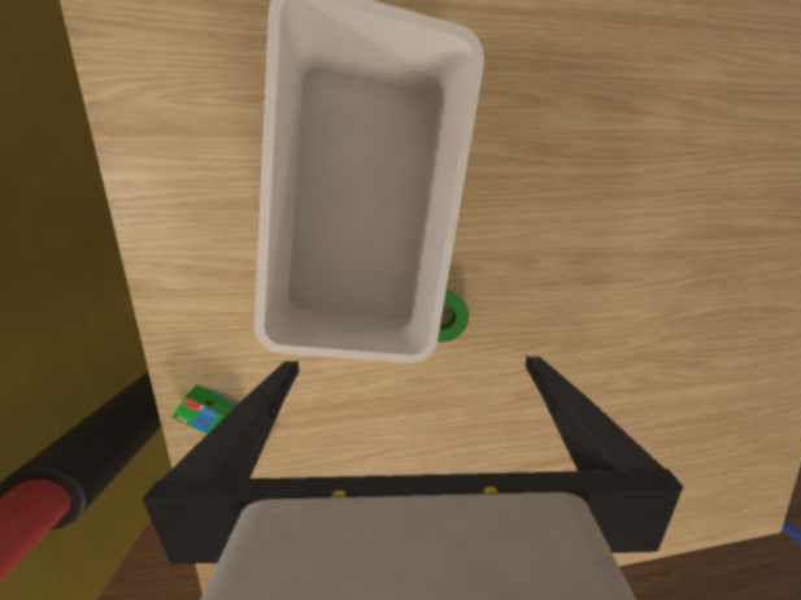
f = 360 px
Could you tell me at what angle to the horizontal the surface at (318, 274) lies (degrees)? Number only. 0
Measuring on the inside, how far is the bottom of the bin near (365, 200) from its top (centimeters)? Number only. 12.7
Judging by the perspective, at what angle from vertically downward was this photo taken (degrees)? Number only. 15
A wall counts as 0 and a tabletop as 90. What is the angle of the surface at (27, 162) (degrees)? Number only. 0
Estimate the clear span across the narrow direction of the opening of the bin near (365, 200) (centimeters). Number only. 14.6
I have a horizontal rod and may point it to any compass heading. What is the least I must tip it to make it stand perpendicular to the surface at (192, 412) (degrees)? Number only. 90
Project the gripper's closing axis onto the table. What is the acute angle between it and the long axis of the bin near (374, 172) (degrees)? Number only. 81
